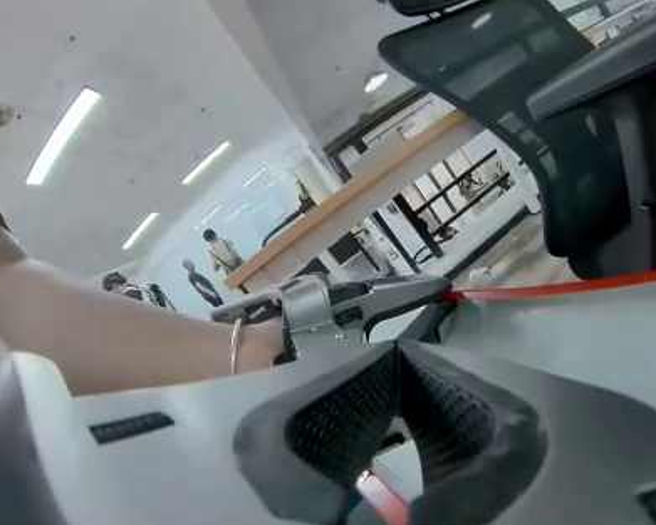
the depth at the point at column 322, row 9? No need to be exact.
2.9 m, roughly.
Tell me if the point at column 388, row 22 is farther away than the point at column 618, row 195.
Yes.
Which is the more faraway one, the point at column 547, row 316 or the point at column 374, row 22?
The point at column 374, row 22 lies farther out.
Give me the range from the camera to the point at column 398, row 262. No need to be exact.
About 1.8 m from the camera.
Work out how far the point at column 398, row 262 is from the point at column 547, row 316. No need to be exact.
The distance is about 1.7 m.
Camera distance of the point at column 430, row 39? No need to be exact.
It's about 0.4 m away.
